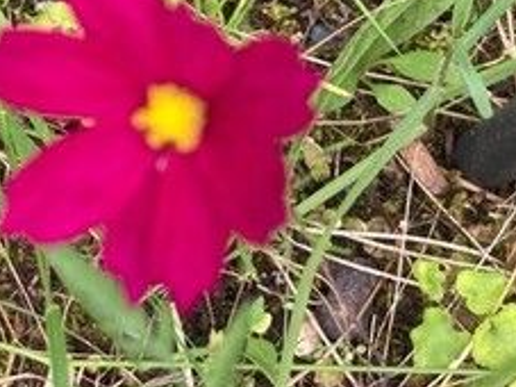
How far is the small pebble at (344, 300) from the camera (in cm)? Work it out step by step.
Edges: (345, 261), (345, 341)
True span ≈ 2.1 cm
Apparent span = 341 − 261 = 80 px
Focal length ≈ 1850 px
Distance = focal length × true span / apparent span = 1850 × 2.1 / 80 = 48.6 cm
